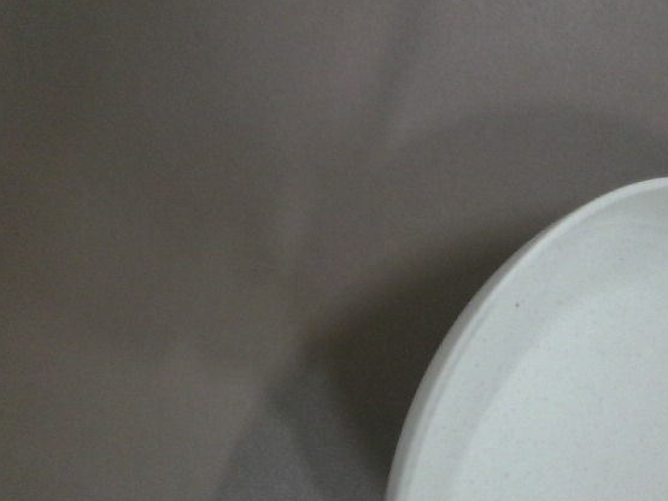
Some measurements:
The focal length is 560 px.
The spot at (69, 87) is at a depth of 16cm.
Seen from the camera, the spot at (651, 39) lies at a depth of 19cm.
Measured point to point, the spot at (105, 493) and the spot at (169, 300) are 7cm apart.
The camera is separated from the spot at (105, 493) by 18cm.
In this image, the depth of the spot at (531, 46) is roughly 18cm.
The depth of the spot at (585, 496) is 18cm.
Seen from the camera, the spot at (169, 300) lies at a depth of 18cm.
